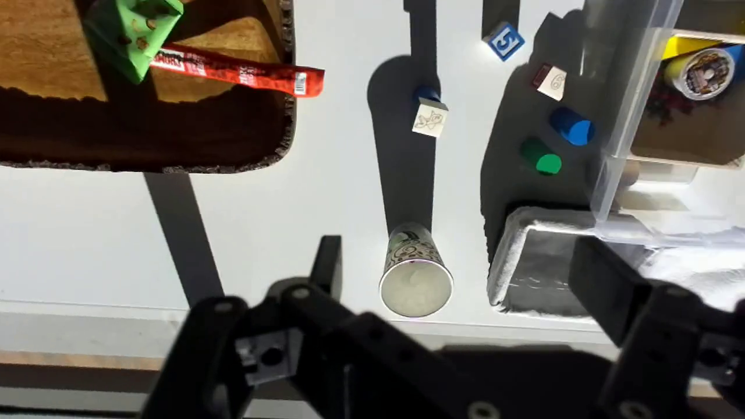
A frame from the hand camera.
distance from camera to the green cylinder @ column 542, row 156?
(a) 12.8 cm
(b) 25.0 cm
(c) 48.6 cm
(c)
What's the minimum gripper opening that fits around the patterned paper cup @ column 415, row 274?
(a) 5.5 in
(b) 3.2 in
(b)
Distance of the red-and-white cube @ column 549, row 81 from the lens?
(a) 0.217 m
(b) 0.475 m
(b)
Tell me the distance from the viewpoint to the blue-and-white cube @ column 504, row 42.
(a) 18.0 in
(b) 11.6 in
(a)
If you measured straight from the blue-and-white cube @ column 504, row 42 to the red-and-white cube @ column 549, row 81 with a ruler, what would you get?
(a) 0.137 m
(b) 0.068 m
(b)
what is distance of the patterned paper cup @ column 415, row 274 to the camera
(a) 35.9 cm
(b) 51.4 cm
(b)
